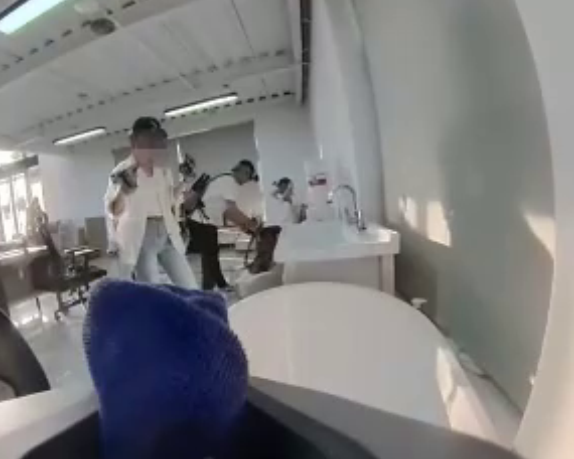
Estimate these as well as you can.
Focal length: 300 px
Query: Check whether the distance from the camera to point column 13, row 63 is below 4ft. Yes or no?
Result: No
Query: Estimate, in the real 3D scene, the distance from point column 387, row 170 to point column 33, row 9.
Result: 8.1ft
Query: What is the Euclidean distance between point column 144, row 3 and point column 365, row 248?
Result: 8.4ft
